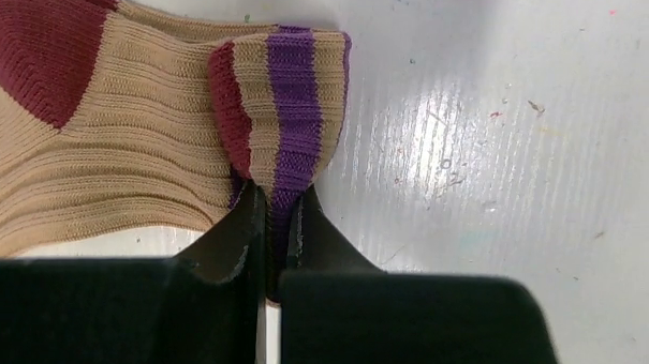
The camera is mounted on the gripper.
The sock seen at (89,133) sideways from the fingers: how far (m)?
That's 0.065 metres left.
